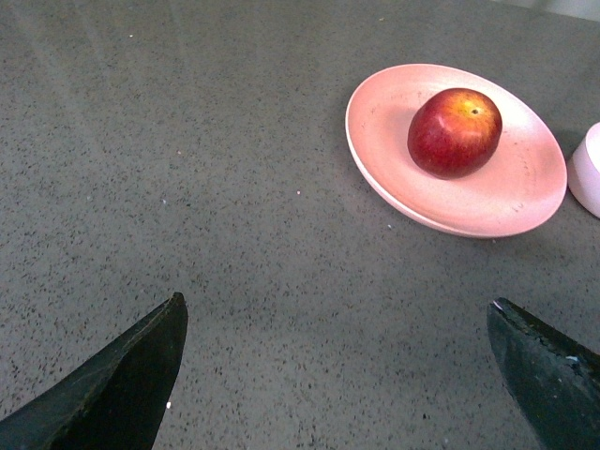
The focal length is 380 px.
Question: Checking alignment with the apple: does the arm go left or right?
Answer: Right.

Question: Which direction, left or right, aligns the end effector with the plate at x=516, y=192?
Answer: Right.

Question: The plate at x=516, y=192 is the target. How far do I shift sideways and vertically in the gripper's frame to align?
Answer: Right: 206 mm / down: 82 mm.

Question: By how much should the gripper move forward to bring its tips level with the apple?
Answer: Approximately 236 mm.

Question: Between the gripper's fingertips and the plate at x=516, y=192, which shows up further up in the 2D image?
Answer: The plate at x=516, y=192.

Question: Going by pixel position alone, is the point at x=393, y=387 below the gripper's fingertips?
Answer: Yes.

